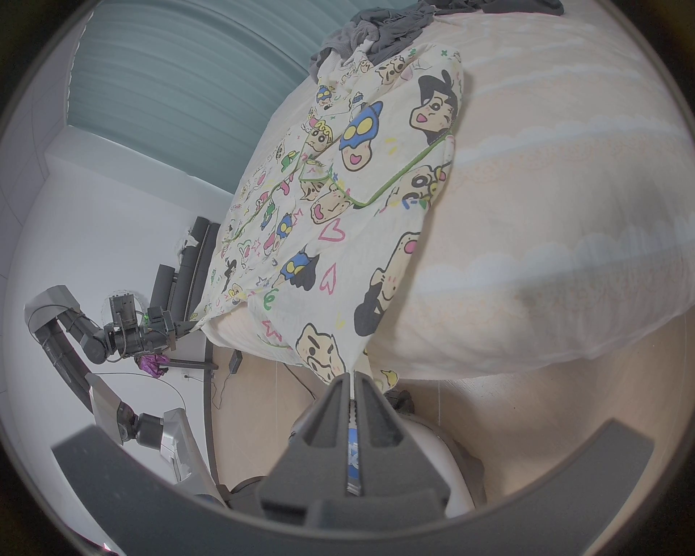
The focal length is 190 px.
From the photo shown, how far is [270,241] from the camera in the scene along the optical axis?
0.238 metres

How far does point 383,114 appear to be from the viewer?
0.109 meters

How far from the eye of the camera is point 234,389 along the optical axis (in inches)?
47.98

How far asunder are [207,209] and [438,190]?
2.466m

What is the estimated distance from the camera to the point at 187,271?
5.012 ft

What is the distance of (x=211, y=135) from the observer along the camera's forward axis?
1256 millimetres

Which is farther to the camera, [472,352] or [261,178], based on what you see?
[261,178]

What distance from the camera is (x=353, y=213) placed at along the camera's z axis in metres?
0.138

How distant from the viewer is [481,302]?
0.082 meters

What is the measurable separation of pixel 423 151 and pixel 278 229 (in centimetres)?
19.1

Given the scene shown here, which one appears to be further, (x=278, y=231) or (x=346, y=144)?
(x=278, y=231)

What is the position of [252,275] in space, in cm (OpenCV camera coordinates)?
(-13.3, -0.4, 24.7)

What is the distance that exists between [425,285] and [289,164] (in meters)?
0.307

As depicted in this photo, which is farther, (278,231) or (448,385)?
(448,385)

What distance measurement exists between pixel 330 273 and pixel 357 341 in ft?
0.164

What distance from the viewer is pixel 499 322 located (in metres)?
0.076

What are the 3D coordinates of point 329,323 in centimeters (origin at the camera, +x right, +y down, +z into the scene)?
(-1.1, 2.8, 11.5)

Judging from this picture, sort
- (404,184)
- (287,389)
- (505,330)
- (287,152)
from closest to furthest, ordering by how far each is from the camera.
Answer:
(505,330) < (404,184) < (287,152) < (287,389)

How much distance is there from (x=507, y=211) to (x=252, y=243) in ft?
1.068

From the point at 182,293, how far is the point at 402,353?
6.966 feet

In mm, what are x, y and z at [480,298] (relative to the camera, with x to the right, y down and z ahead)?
(68, 10, 83)

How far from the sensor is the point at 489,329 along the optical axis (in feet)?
0.258

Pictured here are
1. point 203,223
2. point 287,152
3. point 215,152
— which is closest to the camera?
point 287,152
